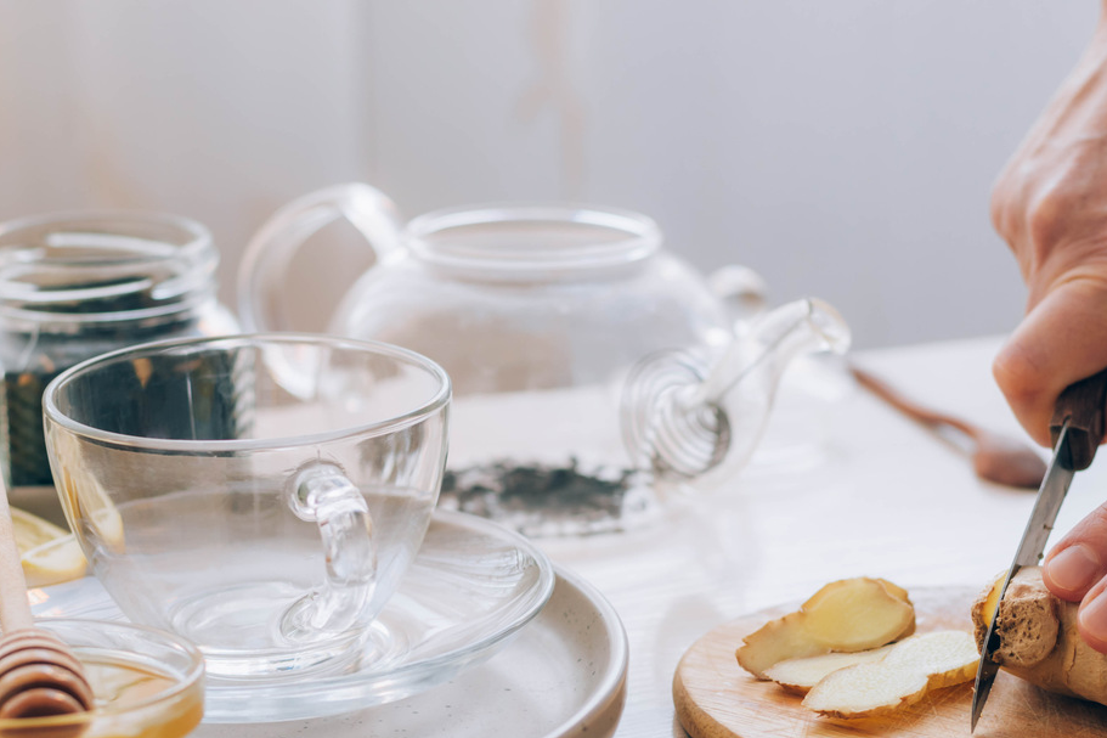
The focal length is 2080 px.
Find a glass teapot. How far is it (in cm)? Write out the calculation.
Pixel: (554, 348)
Endpoints: (246, 254), (768, 413)
Apparent size = √((768 - 246)² + (413 - 254)²) = 546 px
Real size ≈ 17.6 cm
Distance from the camera = focal length × real size / apparent size = 2080 × 17.6 / 546 = 67.0 cm
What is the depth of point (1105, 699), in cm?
46.6
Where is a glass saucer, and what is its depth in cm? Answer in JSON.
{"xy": [395, 647], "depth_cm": 48.6}
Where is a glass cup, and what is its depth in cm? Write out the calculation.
Pixel: (250, 488)
Endpoints: (55, 472), (434, 503)
Apparent size = √((434 - 55)² + (503 - 472)²) = 380 px
Real size ≈ 8.7 cm
Distance from the camera = focal length × real size / apparent size = 2080 × 8.7 / 380 = 47.6 cm
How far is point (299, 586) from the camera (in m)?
0.489
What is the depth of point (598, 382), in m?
0.672
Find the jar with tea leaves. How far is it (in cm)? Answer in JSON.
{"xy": [74, 315], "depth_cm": 60.9}
